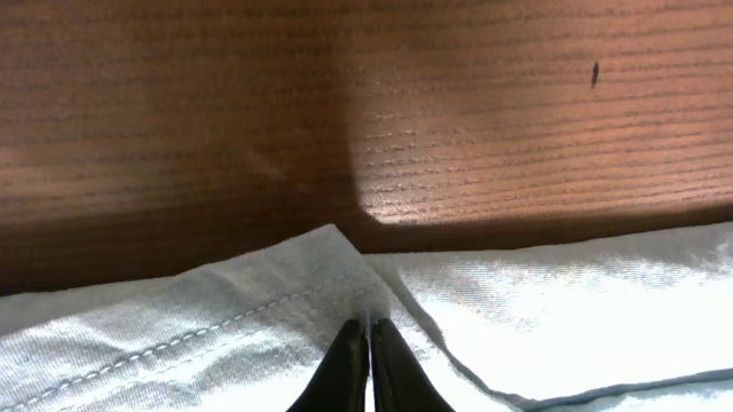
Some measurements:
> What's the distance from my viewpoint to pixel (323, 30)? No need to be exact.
8 centimeters.
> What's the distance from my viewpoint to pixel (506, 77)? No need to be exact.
9 centimeters.
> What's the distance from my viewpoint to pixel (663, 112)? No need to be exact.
10 centimeters.
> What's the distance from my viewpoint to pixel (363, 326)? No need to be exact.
10 centimeters.
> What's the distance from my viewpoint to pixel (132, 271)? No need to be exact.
10 centimeters.
